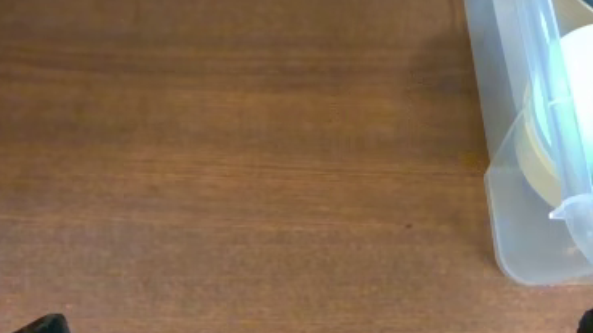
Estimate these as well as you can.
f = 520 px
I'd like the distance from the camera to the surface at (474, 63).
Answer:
approximately 0.362 meters
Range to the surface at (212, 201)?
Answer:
approximately 0.337 meters
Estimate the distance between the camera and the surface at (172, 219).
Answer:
approximately 0.334 meters
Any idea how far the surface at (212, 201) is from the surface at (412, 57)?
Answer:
approximately 0.175 meters
